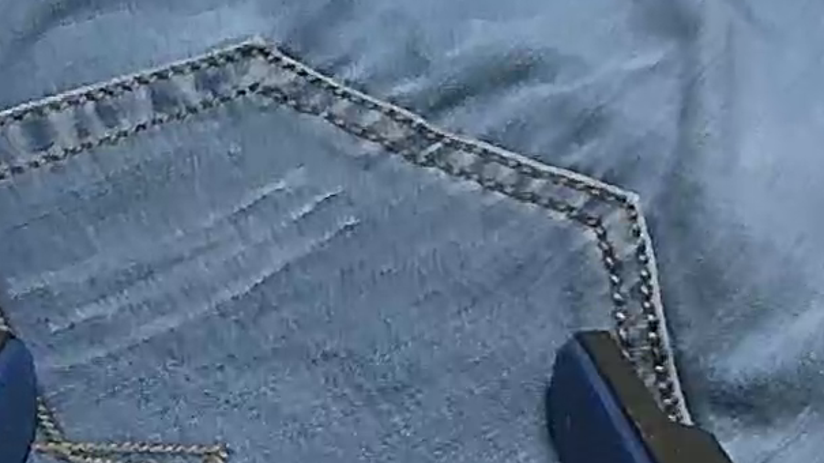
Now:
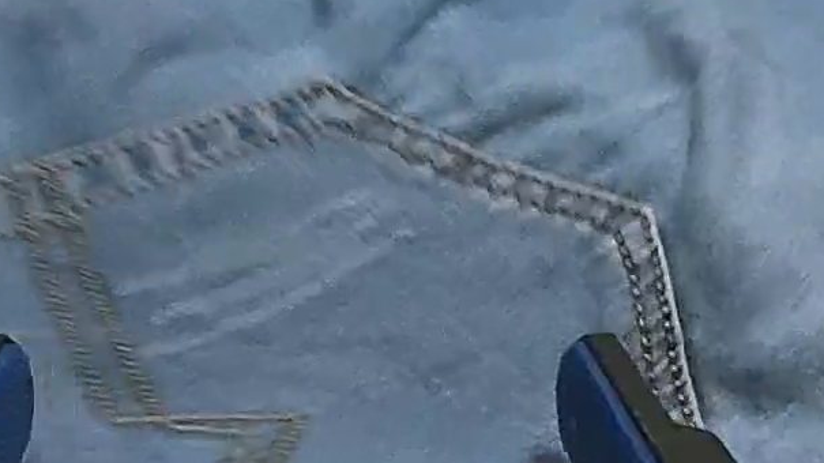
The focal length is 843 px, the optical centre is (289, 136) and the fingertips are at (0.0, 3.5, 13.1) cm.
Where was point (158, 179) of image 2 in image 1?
[58, 155]
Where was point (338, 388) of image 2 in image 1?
[267, 414]
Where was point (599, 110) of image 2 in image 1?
[577, 75]
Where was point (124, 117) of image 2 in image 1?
[24, 84]
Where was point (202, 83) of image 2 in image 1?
[114, 45]
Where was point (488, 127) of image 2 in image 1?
[446, 96]
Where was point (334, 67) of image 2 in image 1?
[267, 27]
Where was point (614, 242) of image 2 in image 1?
[594, 235]
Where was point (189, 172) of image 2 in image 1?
[94, 148]
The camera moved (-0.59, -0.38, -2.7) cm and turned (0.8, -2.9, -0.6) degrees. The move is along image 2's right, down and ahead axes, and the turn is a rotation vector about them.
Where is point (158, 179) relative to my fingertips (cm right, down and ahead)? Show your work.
In image 1: (58, 155)
Lens distortion: too large to triangulate
Estimated depth: about 16.8 cm
Right of the camera = (x - centre x) * depth / focal length = (158 - 289) * 16.8 / 843 = -2.6 cm
Down from the camera = (y - centre y) * depth / focal length = (179 - 136) * 16.8 / 843 = 0.9 cm
From the fingertips = (right, down, depth) - fingertips = (-2.6, 0.9, 16.8) - (0.0, 3.5, 13.1) = (-2.6, -2.6, 3.7) cm
Between the fingers? no
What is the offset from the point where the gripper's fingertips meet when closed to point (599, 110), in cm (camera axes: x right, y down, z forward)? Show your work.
In image 1: (577, 75)
Lens distortion: too large to triangulate
Estimated depth: about 17.6 cm
Right of the camera: about 6.8 cm
Down from the camera: about -0.6 cm
From the fingertips = (right, down, depth) - fingertips = (6.8, -0.6, 17.6) - (0.0, 3.5, 13.1) = (6.8, -4.1, 4.5) cm
Between the fingers? no
